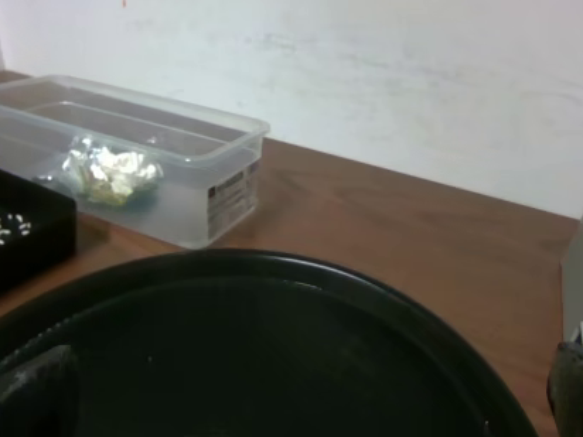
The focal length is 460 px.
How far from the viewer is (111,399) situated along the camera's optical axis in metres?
0.290

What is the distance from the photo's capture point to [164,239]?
450mm

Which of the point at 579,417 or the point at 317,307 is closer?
the point at 579,417

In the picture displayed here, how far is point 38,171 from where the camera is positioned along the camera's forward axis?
0.501 meters

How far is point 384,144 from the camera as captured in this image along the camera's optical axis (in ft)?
2.078

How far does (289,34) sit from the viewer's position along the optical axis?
2.087 ft

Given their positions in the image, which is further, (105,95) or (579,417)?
(105,95)

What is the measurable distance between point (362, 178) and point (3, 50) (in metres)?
0.823

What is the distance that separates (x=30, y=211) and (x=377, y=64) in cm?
43.6

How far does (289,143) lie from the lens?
705 mm

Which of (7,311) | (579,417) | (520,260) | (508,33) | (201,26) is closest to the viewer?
(579,417)

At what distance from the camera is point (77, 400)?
0.081 m

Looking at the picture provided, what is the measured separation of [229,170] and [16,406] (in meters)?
0.365

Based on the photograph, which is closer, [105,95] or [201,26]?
[105,95]

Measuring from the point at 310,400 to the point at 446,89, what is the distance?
426mm

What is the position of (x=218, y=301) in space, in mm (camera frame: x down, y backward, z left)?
(68, -377, 58)

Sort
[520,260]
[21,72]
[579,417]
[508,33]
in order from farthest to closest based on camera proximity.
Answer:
[21,72] > [508,33] > [520,260] > [579,417]

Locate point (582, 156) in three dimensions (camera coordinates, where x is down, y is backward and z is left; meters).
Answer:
(-0.073, -0.516, -0.340)

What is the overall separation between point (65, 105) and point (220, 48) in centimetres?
23.7

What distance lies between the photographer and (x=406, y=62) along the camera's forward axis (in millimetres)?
573

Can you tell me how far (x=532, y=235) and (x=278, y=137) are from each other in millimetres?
388

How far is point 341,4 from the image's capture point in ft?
1.921

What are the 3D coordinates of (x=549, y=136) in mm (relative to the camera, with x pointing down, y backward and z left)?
(-97, -525, -306)
